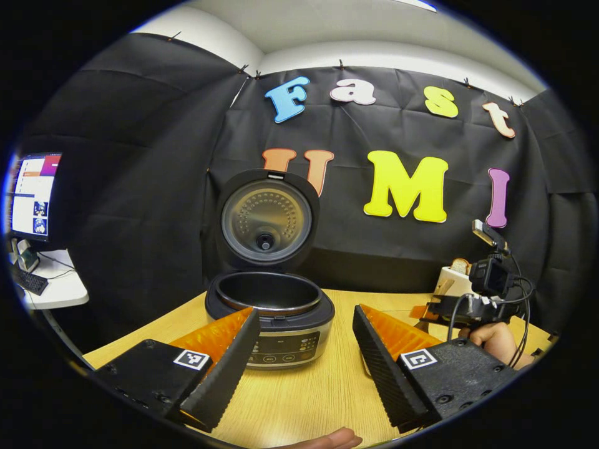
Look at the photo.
- What's the camera depth reading for the rice cooker at x=271, y=312 in cm?
= 24.2
- Which object lies further away from the lens, the point at x=356, y=353 or the point at x=159, y=169?
= point at x=159, y=169
- I'd like the distance from the camera to the point at x=449, y=120. Use cm.
= 55.4
- Taking the point at x=196, y=304 as the closer one, how much farther is the point at x=472, y=218 in cm?
= 8.7
